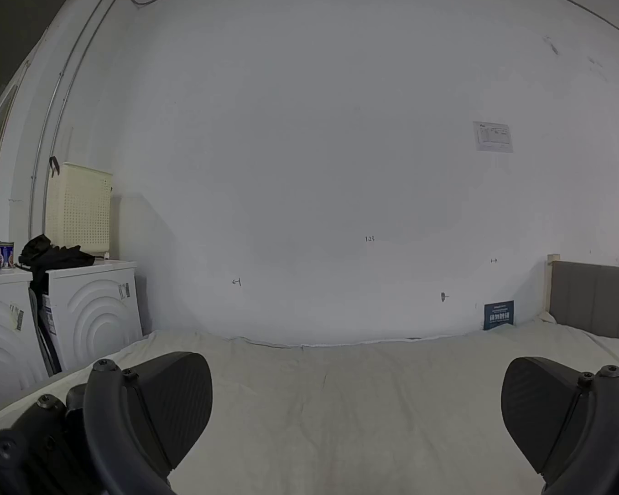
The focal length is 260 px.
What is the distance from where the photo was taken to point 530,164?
95.4 centimetres

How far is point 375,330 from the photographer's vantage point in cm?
112.6

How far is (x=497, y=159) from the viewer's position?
0.996 meters

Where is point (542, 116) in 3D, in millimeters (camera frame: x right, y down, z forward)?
(1277, -735, 915)

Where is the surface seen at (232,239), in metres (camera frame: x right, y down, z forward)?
(-0.375, -0.037, 1.243)

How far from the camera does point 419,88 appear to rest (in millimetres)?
1054

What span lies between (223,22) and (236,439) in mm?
2090

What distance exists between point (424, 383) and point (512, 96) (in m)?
1.490

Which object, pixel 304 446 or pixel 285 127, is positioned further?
pixel 285 127

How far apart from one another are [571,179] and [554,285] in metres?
0.651

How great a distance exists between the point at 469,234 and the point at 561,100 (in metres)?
1.144

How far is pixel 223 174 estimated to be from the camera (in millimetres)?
1246

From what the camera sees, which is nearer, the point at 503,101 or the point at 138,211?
the point at 503,101

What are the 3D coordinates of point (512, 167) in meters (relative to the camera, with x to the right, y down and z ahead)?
(1.000, -0.397, 0.981)

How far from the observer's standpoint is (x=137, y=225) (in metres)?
1.368

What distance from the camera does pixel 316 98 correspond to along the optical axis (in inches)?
45.25

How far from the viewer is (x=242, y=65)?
121.9cm

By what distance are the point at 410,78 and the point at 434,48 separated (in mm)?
285

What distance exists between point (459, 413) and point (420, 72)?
1462 mm

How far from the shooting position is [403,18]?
104.4cm

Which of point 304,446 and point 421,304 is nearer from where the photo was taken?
point 304,446
